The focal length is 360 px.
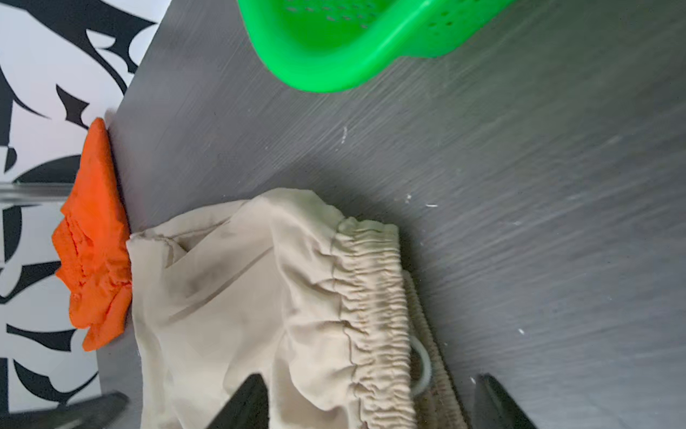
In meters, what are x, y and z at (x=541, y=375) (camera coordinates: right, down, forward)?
(0.101, 0.076, 0.182)

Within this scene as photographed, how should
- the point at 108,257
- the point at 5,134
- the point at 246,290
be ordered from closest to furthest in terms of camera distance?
the point at 246,290
the point at 108,257
the point at 5,134

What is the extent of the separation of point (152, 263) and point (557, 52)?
1.607 feet

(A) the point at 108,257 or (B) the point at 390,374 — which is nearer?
(B) the point at 390,374

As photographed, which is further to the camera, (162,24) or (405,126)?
(162,24)

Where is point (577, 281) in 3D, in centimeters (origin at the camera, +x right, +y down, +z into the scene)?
(11.2, 2.9, 16.7)

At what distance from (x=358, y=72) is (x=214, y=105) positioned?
320mm

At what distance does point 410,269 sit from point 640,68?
156 millimetres

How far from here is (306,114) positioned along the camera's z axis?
0.987ft

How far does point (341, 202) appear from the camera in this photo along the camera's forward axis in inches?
10.96

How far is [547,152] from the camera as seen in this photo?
172mm

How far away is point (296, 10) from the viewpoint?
0.180 metres

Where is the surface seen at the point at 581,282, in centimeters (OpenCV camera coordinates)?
(11.3, 3.0, 16.6)

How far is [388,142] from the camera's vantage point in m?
0.243

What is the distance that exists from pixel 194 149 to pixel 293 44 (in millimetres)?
326

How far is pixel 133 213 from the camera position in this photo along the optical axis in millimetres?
606

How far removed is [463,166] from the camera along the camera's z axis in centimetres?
20.5

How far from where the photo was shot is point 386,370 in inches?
8.00

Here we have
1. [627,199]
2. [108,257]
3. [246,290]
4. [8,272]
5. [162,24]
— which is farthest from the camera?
[8,272]

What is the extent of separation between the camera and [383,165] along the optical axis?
247mm

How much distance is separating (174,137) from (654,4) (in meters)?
0.492

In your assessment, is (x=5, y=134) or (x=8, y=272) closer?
(x=5, y=134)

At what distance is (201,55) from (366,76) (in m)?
0.361
